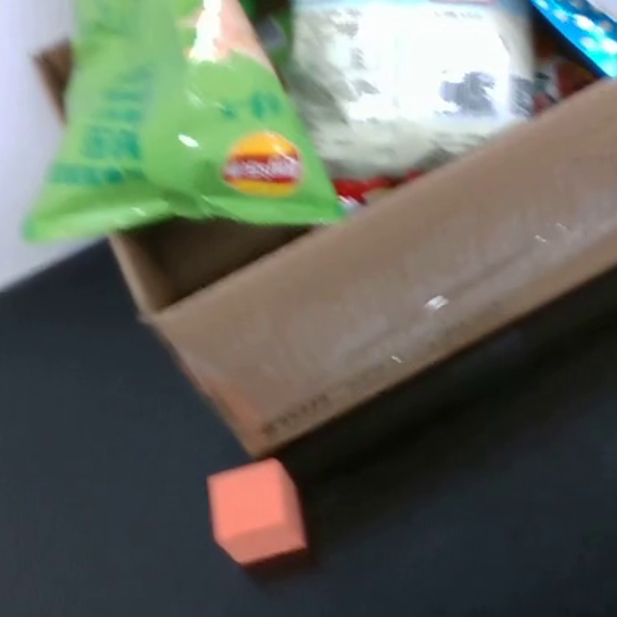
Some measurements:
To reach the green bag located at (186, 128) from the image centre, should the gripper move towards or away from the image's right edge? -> away from
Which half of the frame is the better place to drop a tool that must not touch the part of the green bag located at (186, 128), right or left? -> right
